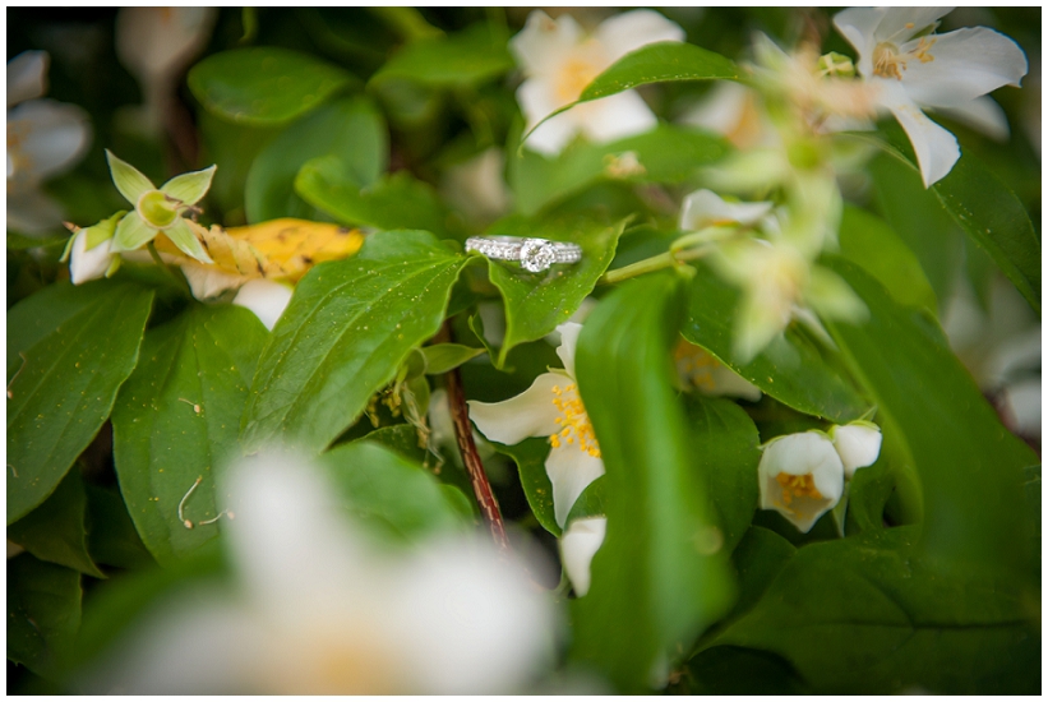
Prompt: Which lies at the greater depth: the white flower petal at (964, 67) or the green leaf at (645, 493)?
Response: The white flower petal.

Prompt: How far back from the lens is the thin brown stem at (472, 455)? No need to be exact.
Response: 14 cm.

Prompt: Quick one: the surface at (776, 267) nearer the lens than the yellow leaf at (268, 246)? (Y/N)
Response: Y.

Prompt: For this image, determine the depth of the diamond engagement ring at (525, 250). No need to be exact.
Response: 14 cm.

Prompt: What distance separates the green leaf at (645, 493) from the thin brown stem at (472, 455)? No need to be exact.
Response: 4 cm.

